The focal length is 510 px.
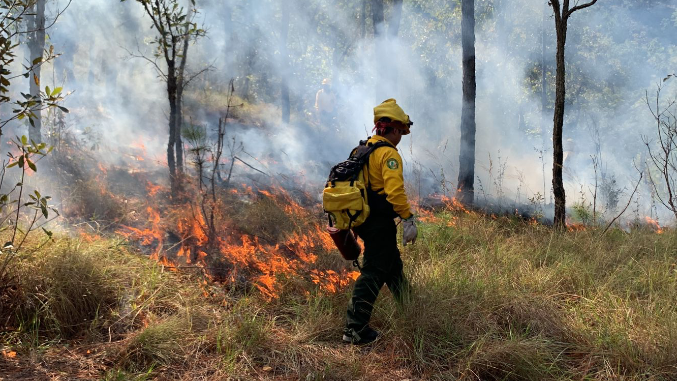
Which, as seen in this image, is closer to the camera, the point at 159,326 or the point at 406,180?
the point at 159,326

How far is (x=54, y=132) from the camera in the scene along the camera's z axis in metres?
7.20

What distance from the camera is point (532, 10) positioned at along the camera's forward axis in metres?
28.5

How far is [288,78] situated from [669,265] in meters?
17.4

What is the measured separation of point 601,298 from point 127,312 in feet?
11.0

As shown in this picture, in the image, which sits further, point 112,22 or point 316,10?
point 316,10

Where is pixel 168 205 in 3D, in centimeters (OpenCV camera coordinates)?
(-223, 19, 677)

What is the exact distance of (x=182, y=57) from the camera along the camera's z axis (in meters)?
7.21

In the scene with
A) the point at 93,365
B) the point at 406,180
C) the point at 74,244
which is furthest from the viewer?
the point at 406,180

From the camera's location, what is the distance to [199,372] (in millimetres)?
3011

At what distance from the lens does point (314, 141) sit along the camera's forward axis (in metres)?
15.2

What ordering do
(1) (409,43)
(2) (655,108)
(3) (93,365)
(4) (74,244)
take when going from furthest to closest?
1. (1) (409,43)
2. (2) (655,108)
3. (4) (74,244)
4. (3) (93,365)

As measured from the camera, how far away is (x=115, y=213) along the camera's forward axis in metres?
6.52

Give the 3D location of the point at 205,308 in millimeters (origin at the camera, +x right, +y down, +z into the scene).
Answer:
(-965, 851, 3735)

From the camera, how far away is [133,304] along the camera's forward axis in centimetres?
365

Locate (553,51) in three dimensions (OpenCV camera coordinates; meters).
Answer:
(11.46, -7.43, 26.71)

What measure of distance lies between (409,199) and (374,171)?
3699mm

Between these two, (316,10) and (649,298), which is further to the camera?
(316,10)

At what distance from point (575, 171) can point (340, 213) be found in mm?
18109

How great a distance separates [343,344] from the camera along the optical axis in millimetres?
3357

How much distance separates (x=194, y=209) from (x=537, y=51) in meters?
26.8

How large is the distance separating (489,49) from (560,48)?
2662 centimetres

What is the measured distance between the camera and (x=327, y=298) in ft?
12.4
